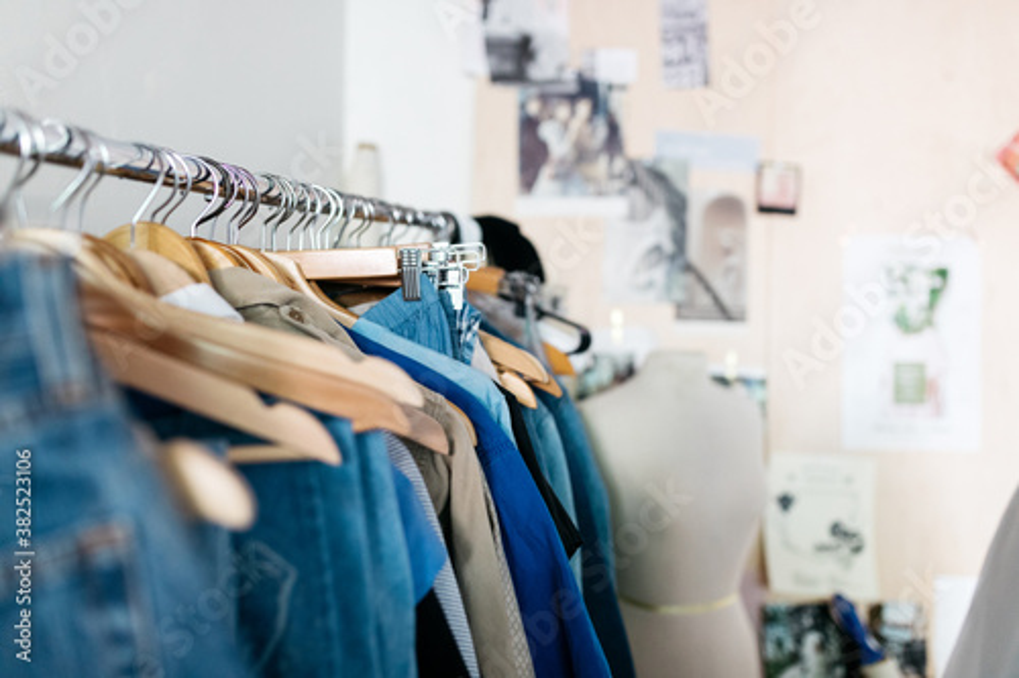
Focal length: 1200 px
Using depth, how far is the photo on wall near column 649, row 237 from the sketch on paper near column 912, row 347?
about 0.62m

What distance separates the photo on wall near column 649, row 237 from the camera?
about 2.65m

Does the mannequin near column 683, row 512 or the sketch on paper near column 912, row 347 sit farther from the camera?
the sketch on paper

